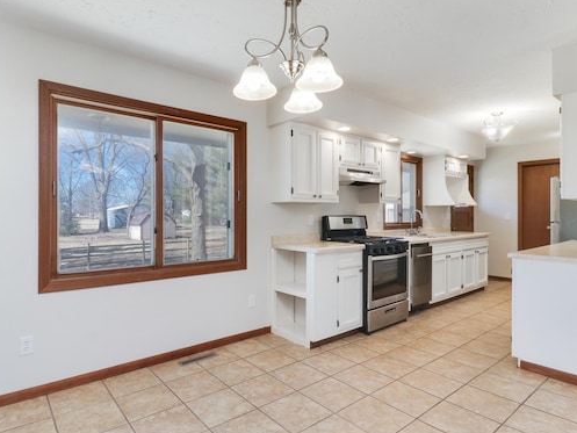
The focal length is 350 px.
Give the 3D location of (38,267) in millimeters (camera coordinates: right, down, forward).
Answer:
(-1702, 348, 2263)

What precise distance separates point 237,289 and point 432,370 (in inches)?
70.7

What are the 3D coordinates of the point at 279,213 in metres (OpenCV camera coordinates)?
(-0.11, -0.03, 3.71)

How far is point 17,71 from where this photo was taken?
2.22 metres

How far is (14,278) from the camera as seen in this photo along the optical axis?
2178mm

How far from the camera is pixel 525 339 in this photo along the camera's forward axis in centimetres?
283

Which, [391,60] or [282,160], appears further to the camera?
[282,160]

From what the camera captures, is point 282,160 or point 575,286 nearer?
point 575,286

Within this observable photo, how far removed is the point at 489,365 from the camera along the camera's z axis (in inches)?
115

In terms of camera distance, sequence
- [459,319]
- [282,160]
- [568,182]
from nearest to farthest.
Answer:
[568,182]
[282,160]
[459,319]

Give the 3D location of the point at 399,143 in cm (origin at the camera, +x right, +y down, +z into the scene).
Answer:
(141, -94, 462)

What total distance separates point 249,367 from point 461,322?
8.59ft

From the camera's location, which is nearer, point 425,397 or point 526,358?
point 425,397

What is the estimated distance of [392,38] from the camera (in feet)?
8.51

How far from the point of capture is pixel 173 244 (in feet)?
9.96

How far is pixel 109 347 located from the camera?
8.43 feet

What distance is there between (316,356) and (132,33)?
288 cm

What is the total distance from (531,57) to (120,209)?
3.51 metres

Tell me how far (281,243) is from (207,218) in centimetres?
85

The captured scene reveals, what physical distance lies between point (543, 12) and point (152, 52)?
264cm

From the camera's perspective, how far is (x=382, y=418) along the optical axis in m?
2.10

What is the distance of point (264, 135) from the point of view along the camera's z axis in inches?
142

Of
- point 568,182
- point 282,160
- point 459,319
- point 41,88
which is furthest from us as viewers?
point 459,319
